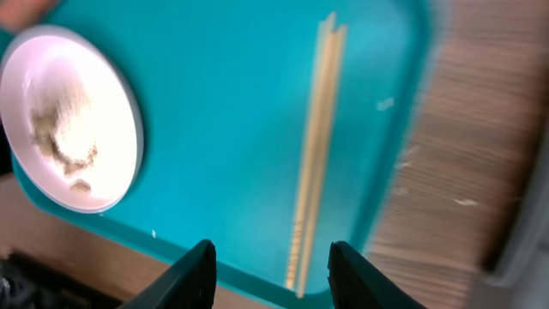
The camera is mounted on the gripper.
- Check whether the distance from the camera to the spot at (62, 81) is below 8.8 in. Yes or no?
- no
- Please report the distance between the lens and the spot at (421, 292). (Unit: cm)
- approximately 23.8 cm
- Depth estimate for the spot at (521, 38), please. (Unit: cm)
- approximately 17.8 cm
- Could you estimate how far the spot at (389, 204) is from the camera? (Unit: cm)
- approximately 22.8 cm
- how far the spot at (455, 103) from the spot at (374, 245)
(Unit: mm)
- approximately 131 mm
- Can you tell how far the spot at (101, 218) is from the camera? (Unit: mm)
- approximately 329 mm
